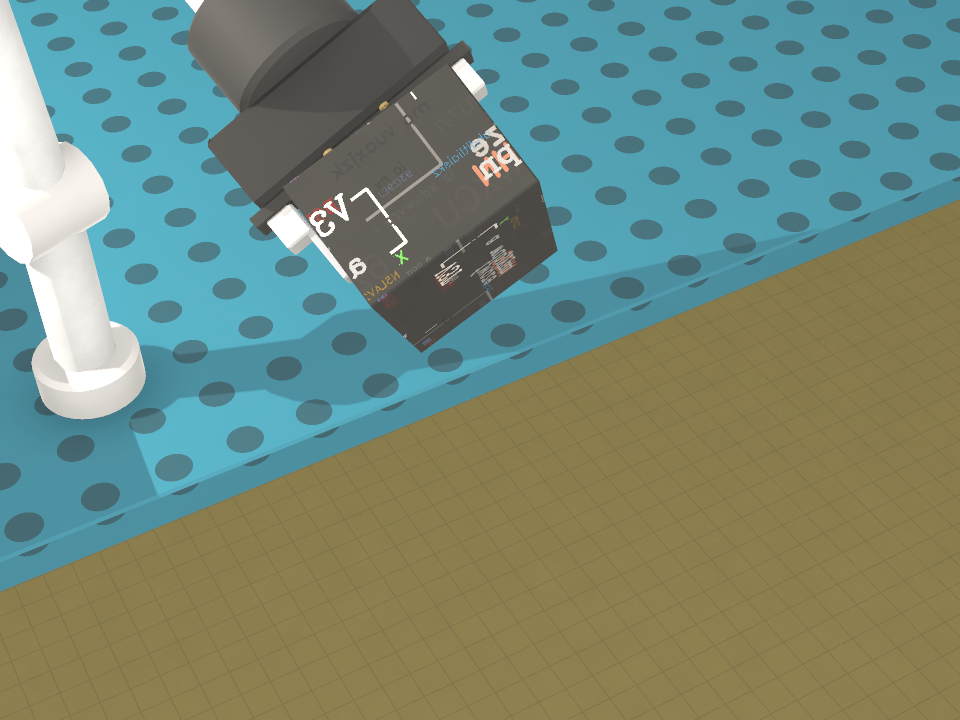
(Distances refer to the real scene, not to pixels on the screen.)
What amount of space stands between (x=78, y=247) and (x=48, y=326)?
0.235 feet

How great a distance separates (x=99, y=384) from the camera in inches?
42.35

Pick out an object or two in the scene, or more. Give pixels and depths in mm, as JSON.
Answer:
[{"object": "box", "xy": [428, 209], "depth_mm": 643}]

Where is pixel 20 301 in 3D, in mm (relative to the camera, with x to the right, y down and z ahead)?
(-356, -45, 1195)

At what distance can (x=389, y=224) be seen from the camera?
0.644 meters

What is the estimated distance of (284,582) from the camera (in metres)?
1.953

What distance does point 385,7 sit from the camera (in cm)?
72.1

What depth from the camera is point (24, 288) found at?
1.206 meters

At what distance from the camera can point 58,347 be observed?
106.9 centimetres

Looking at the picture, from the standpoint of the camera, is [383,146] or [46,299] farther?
[46,299]

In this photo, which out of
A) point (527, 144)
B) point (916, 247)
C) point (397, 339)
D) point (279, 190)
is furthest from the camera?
point (916, 247)

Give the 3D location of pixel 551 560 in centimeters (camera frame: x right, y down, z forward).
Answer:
(9.1, 25.6, 196.7)

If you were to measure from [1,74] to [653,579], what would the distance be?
121.3 centimetres

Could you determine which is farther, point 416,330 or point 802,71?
point 802,71

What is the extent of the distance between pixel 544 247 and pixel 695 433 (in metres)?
1.396

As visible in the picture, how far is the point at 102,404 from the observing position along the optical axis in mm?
1086

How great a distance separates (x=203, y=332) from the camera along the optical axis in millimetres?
1162

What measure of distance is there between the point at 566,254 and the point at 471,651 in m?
0.786
